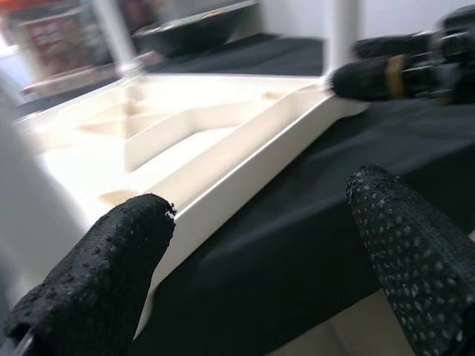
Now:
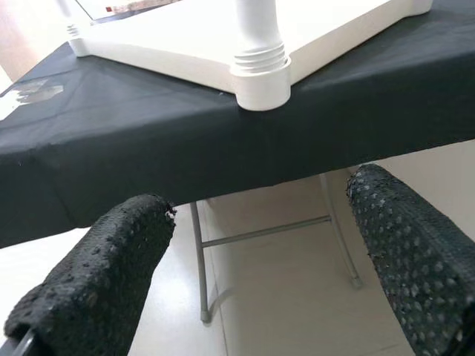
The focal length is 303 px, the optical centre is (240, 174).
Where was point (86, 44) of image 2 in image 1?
out of view
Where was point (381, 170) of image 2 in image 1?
on the gripper
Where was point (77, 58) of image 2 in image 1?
out of view
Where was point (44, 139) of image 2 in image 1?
out of view
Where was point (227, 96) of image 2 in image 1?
hidden
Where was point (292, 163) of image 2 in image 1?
[242, 327]
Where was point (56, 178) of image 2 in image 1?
out of view
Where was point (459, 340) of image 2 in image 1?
on the gripper
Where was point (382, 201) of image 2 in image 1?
on the gripper
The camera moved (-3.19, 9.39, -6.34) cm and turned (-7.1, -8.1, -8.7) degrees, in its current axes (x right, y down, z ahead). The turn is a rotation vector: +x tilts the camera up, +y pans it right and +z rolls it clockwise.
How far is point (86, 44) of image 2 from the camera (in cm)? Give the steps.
Same point in image 1: out of view, so can't triangulate
Depth: about 55.8 cm
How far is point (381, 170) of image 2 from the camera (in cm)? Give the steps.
Same point in image 1: it moves with the camera, so can't triangulate
Depth: about 9.1 cm
